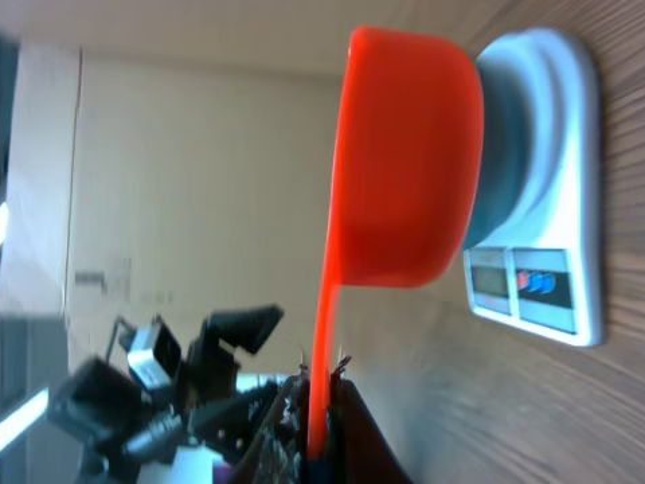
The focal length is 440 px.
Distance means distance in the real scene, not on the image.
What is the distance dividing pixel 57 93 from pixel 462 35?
0.938m

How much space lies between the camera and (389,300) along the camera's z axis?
0.730 meters

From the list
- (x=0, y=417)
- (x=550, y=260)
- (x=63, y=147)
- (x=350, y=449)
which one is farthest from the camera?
(x=0, y=417)

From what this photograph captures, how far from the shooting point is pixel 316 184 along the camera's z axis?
1.107 meters

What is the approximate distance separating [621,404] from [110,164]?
106.8 cm

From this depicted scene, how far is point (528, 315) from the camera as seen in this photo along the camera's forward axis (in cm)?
31.9

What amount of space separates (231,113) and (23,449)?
2759 millimetres

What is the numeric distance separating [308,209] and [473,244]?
80.8 centimetres

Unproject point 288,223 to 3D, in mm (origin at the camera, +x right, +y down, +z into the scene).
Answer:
(-85, -46, 1100)

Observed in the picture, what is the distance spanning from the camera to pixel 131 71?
3.376 ft

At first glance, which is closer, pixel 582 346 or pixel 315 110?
pixel 582 346

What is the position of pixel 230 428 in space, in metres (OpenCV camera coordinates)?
(-0.078, 0.159, 0.374)

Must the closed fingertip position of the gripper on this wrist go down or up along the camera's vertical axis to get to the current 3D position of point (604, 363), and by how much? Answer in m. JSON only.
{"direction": "down", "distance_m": 0.041}

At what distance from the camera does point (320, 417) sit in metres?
0.073

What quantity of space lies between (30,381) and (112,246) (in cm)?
233.4

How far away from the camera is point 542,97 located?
272 mm

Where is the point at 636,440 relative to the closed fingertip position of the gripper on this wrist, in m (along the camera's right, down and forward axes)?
(0.176, 0.078, 0.147)

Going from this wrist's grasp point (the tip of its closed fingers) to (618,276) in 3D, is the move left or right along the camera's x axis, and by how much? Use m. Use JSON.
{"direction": "right", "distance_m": 0.176}

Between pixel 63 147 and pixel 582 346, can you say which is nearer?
pixel 582 346

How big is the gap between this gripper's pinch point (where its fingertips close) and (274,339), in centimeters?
103.7

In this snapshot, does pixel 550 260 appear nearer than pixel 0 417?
Yes

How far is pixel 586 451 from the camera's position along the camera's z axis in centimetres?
27.9

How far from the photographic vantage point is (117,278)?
1041 millimetres

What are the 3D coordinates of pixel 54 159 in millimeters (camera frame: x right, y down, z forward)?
(-619, -191, 1013)

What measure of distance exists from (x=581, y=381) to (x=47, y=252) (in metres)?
1.090

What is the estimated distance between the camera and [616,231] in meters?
0.259

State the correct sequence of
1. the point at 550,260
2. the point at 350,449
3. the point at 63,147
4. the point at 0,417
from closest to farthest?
the point at 350,449, the point at 550,260, the point at 63,147, the point at 0,417
